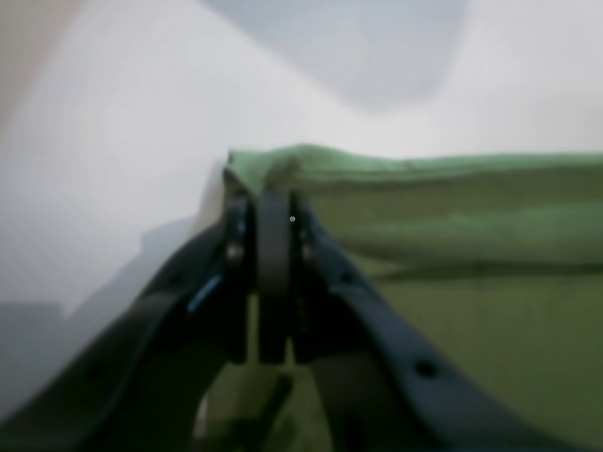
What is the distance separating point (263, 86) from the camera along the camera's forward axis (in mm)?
202

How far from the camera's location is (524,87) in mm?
220

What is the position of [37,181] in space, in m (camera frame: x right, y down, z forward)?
(-0.126, -0.021, 0.183)

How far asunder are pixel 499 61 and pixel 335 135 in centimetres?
9.3

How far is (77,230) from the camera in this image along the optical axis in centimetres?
18.4

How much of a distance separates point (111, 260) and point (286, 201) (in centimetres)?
11.5

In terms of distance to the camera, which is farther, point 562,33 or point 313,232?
point 562,33

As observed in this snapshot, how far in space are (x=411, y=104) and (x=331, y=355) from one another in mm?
162

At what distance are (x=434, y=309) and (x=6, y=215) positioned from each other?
0.200 meters

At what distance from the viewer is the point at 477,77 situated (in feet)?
0.712

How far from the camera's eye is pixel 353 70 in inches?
8.21

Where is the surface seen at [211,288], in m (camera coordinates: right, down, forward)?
(-0.019, 0.013, 0.084)

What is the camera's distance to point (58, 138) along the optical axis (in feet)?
0.608

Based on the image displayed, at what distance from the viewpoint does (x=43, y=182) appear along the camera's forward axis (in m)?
0.183

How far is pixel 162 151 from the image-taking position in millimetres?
192

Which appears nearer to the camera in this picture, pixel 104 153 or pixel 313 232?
pixel 313 232

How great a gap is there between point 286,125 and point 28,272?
0.467 ft

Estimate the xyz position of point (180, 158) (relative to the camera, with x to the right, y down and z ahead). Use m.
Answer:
(-0.059, -0.033, 0.194)

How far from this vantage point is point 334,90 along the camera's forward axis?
207mm
